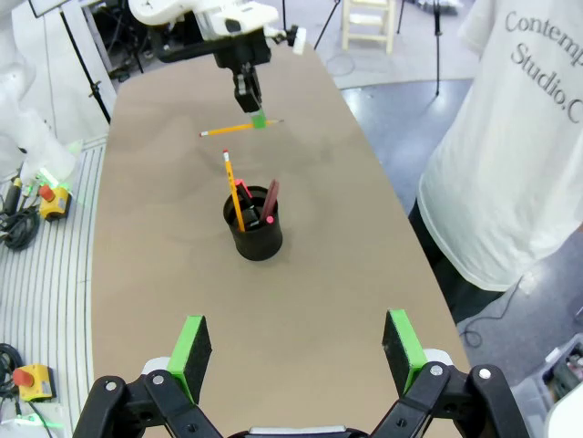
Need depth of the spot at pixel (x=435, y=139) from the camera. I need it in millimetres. Roughly 1952mm from the viewpoint.
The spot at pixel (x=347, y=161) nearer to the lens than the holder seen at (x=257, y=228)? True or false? False
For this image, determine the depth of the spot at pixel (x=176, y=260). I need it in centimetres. Roughly 56cm from the viewpoint.
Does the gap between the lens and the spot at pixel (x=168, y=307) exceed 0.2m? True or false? True
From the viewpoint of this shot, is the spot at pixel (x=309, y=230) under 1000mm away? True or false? True
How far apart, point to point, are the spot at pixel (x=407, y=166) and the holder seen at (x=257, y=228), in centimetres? approx 158cm
